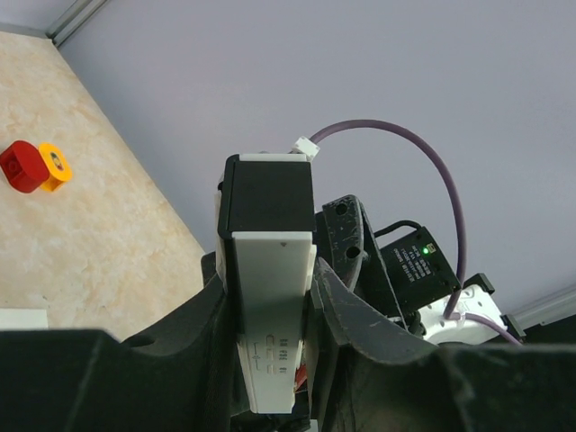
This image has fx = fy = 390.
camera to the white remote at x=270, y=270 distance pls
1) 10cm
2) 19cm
1
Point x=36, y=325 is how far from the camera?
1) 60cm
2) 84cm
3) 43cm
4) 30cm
3
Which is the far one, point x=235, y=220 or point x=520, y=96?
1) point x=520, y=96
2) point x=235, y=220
1
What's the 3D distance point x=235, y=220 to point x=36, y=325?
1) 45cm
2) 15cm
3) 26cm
1
